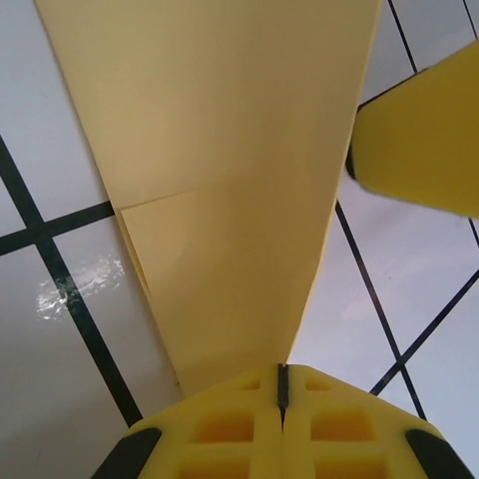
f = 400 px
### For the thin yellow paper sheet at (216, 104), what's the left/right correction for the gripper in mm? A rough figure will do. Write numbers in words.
twenty-two millimetres to the left

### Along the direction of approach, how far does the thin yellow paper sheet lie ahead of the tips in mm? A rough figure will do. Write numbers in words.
sixty-six millimetres

